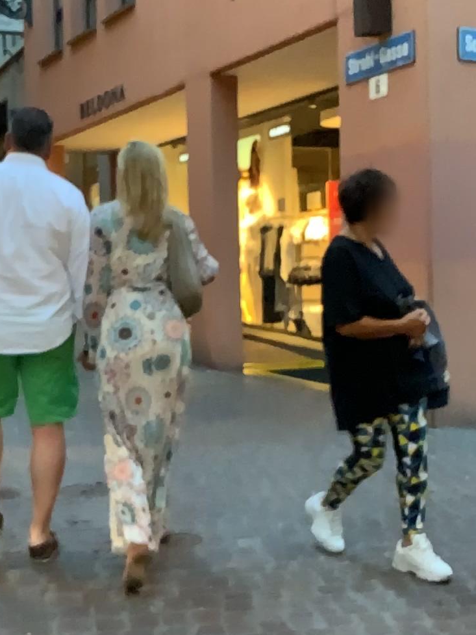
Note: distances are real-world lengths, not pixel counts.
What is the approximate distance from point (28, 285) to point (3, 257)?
0.15 m

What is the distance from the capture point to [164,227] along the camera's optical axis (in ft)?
13.3

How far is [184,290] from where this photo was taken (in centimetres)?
409

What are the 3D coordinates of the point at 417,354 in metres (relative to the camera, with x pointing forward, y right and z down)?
(3.88, 0.65, 0.13)

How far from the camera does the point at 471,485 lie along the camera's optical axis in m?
4.90

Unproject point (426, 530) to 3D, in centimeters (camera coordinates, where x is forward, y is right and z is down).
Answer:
(429, 76, 85)

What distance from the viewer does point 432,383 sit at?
393cm

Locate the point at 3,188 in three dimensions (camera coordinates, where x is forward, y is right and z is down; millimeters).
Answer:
(3942, -896, -494)

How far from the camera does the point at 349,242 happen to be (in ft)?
12.7

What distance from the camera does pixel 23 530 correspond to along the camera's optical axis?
408cm

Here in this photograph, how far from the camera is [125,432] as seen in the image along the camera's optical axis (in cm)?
400

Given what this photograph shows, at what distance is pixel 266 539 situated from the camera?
167 inches

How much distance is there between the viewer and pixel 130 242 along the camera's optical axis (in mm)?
4045
